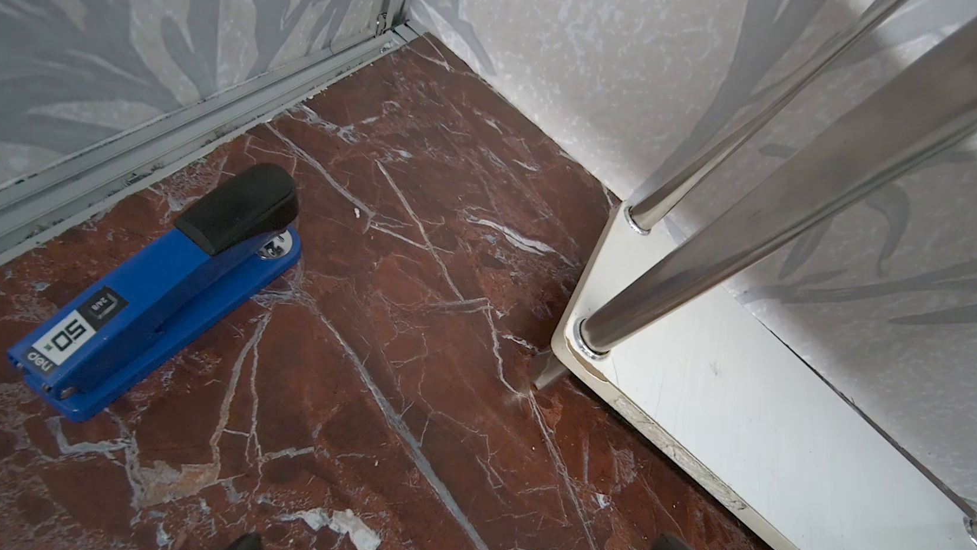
From the image, the width of the blue stapler is estimated at 0.049 m.
The scene depth at the blue stapler is 0.206 m.
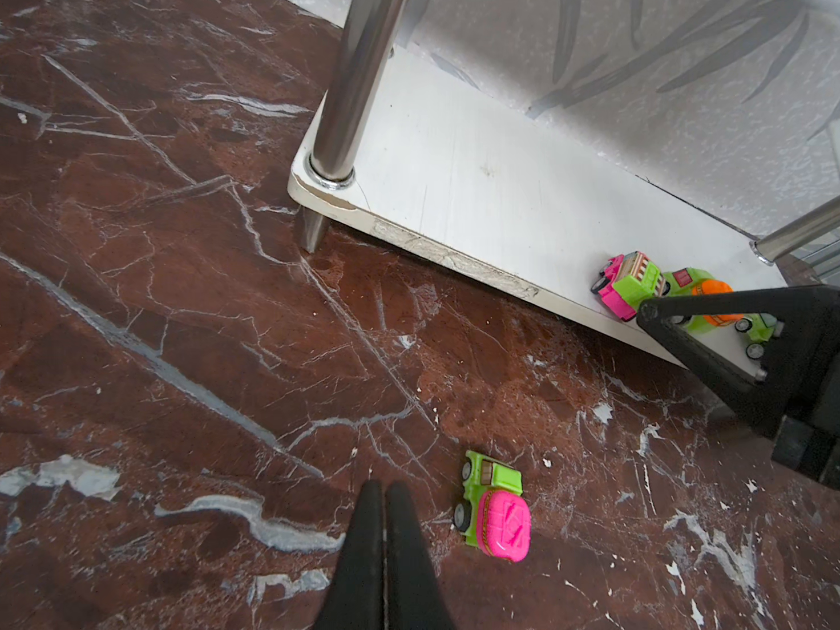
From the image, the width of the pink-and-green toy car located at (492, 517) is estimated at 0.038 m.
The scene depth at the pink-and-green toy car located at (492, 517) is 0.199 m.
